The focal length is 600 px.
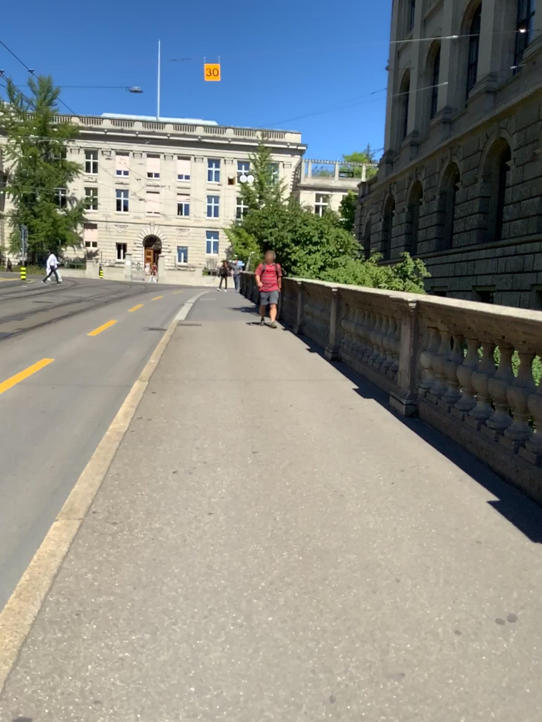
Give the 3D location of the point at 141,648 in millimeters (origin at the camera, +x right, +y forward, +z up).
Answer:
(-465, 2129, -1030)

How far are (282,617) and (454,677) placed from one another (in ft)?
2.17

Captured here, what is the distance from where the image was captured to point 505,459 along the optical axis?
3797mm

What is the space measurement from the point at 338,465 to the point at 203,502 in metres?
1.05

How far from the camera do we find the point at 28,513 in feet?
11.0

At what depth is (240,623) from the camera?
7.52 ft

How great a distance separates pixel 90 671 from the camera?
201 cm

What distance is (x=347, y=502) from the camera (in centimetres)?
344

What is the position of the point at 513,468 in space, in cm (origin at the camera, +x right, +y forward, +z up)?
(148, 368, -67)

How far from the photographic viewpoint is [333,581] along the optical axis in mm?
2609

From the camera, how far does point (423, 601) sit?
8.05 feet

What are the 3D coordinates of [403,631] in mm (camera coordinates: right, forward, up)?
(494, 2254, -1027)

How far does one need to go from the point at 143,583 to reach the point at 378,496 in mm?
1521

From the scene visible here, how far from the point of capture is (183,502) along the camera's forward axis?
336cm

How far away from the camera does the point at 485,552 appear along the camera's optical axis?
2836 millimetres

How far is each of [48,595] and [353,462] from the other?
86.0 inches
